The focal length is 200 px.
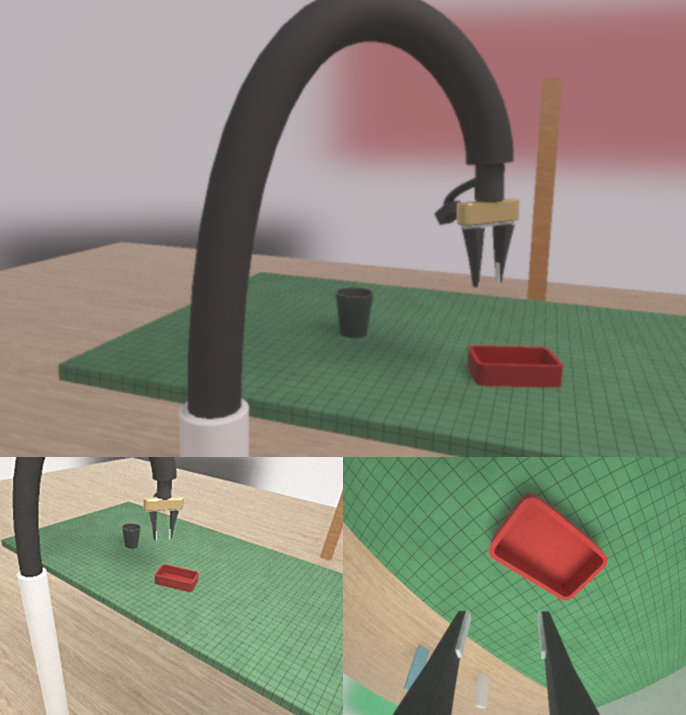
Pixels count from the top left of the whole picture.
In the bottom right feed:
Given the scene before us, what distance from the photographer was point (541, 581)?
0.846 feet

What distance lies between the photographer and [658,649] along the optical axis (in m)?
0.43

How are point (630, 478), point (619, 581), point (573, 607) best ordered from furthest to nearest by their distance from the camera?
point (573, 607), point (619, 581), point (630, 478)

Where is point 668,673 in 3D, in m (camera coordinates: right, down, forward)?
(0.585, 0.333, 0.538)

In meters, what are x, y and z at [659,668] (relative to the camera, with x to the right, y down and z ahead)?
(0.493, 0.284, 0.503)

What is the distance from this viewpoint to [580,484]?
210mm

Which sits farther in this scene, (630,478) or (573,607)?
(573,607)

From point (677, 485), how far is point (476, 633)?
16.87 inches

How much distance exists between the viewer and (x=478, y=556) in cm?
27.2

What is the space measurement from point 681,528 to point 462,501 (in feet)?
1.10

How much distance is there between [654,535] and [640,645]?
0.30 meters

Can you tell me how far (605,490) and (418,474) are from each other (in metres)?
0.24

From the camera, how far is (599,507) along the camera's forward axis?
225 mm

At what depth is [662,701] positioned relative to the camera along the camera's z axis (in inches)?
19.90

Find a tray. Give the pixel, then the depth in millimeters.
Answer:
[546,548], 260 millimeters

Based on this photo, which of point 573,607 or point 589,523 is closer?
point 589,523

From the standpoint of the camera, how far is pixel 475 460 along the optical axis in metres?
0.20

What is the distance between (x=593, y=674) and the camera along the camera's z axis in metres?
0.48
